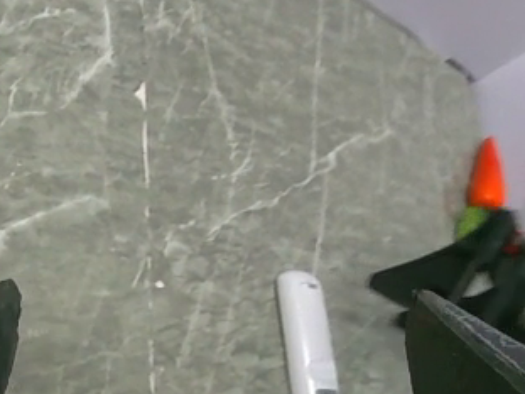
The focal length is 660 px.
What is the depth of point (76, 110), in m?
0.488
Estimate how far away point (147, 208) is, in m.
0.497
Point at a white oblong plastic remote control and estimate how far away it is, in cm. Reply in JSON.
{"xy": [303, 313], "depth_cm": 53.8}
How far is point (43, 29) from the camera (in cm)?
49.6
